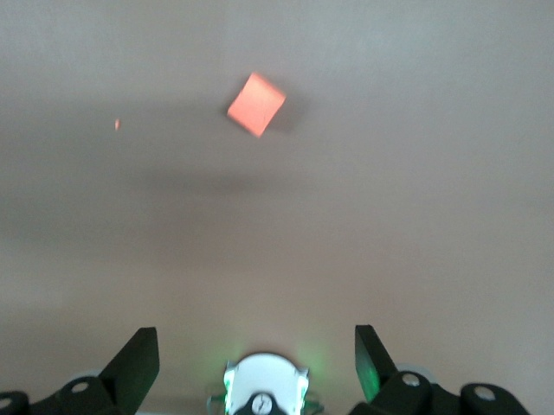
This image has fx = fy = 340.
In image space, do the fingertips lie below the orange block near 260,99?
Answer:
Yes.
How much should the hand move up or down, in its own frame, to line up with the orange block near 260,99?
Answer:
Go 7.0 inches up.
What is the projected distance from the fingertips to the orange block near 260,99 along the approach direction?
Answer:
13.1 inches ahead.
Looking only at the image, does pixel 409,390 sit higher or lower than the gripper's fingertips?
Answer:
Pixel 409,390 is lower in the image.
